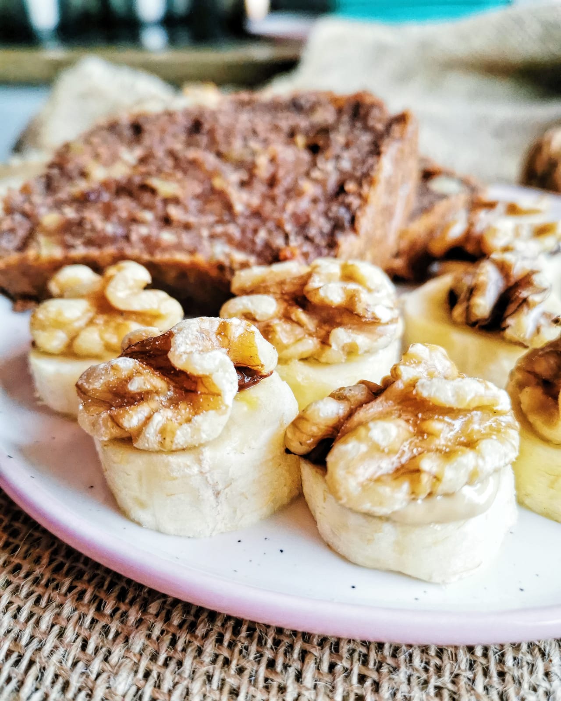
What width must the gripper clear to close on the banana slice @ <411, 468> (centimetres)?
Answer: 3.2 cm
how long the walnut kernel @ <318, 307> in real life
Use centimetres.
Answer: 3.0 cm
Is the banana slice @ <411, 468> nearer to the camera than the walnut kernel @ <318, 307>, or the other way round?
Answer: the banana slice
